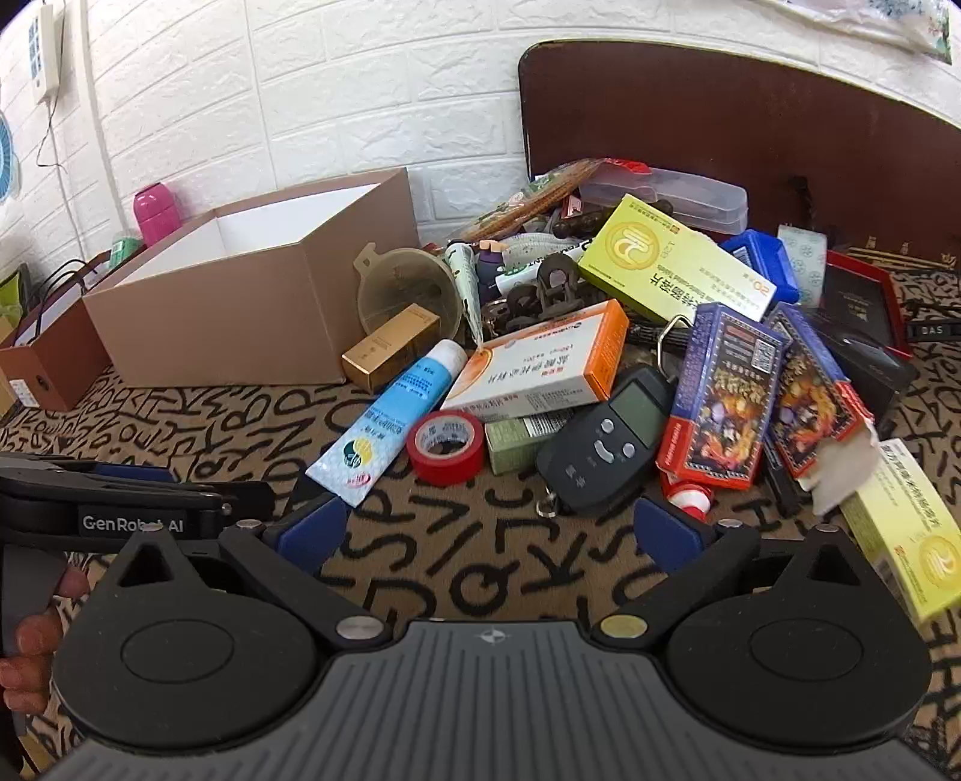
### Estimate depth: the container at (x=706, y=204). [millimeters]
About 285 mm.

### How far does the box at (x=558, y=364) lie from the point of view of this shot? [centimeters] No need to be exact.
About 24 cm.

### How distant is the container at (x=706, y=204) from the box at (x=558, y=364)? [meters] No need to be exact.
About 0.18 m.

